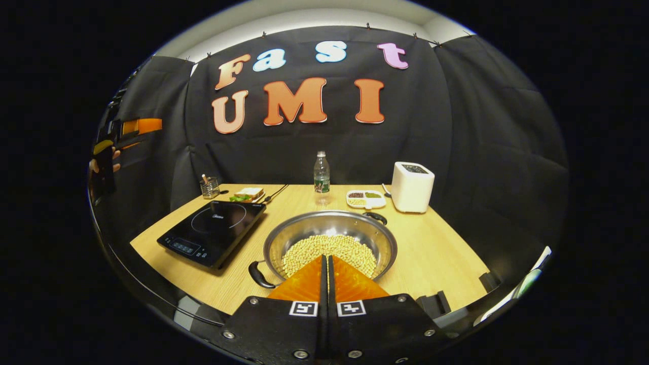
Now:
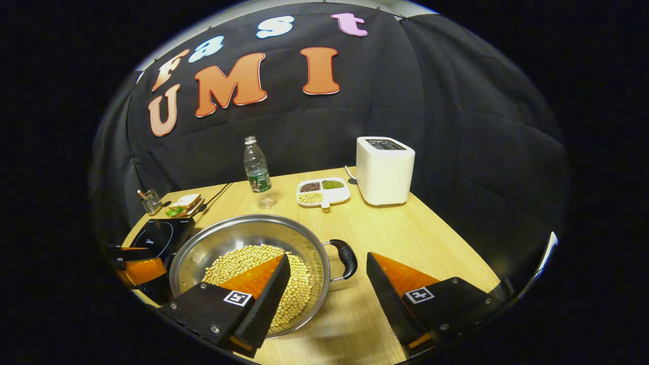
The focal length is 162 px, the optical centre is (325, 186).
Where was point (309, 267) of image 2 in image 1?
[359, 240]
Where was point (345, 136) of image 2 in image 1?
[384, 159]
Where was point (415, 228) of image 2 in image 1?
[428, 229]
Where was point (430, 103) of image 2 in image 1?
[455, 134]
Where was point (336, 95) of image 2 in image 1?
[381, 124]
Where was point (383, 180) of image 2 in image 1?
[410, 194]
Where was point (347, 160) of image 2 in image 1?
[383, 179]
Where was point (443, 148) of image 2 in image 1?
[462, 175]
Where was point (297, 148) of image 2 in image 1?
[346, 164]
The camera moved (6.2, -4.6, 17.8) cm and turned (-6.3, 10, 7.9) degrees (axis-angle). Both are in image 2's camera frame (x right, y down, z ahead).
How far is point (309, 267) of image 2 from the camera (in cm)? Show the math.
Same point in image 1: (359, 240)
Lens distortion: too large to triangulate
Estimated depth ≈ 23.3 cm
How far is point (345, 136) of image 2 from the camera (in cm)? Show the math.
Same point in image 1: (384, 159)
Lens distortion: too large to triangulate
Estimated depth ≈ 72.9 cm
